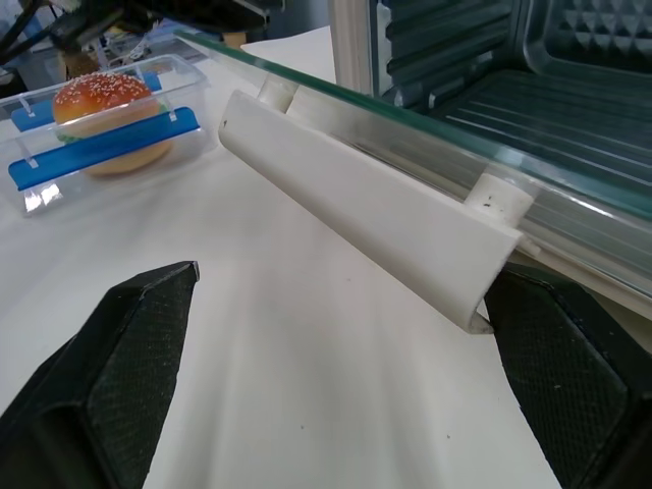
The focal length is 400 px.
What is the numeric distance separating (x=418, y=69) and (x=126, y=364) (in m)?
0.28

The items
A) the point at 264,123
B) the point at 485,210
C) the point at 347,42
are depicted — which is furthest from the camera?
the point at 347,42

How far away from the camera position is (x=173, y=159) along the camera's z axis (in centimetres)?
39.4

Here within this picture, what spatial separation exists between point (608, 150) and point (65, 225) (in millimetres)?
398

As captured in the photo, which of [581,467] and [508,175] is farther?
[508,175]

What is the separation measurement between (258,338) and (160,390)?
13.7cm

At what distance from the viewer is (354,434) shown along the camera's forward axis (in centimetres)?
16.8

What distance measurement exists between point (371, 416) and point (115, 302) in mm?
133

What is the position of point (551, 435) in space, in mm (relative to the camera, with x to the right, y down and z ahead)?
(41, 34, 70)

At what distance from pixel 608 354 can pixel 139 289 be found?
0.260ft

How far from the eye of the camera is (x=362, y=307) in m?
0.22

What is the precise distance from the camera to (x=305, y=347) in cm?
20.4

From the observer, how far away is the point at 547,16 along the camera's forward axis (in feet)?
1.06

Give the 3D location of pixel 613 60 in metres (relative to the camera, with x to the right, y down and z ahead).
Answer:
(0.228, -0.141, 0.309)

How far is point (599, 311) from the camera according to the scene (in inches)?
2.67

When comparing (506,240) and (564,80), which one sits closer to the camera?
(506,240)

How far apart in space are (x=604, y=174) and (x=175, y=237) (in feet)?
0.92

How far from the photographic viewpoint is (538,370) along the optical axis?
0.243 ft

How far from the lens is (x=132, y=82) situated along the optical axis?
0.37m

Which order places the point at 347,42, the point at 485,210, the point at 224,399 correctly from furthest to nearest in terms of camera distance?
the point at 347,42 → the point at 224,399 → the point at 485,210

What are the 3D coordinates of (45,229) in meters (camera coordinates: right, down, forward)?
(-0.225, -0.010, 0.328)

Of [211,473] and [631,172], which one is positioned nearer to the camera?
[211,473]

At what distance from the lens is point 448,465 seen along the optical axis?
0.15 metres
